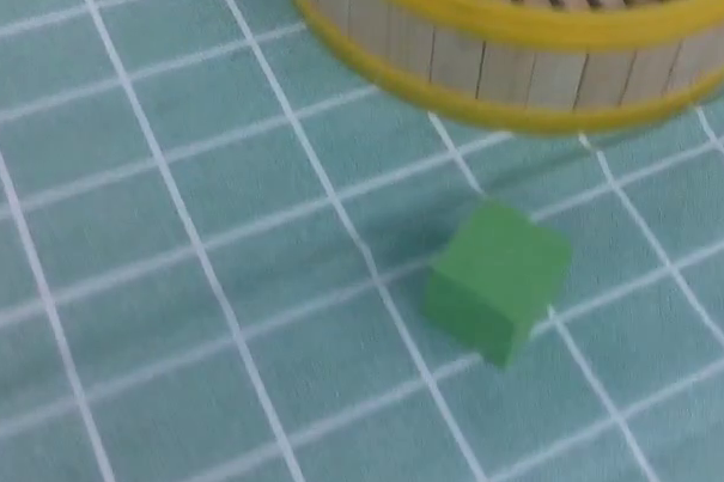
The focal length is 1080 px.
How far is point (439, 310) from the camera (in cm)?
34.6
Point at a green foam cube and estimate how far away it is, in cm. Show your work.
Pixel: (499, 267)
Endpoints: (456, 337), (534, 224)
Span in pixels = √((534 - 456)² + (337 - 224)²) = 137 px
Actual span ≈ 4.5 cm
Depth = focal length · actual span / span in pixels = 1080 · 4.5 / 137 = 35.5 cm
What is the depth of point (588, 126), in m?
0.409
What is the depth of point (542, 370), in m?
0.352
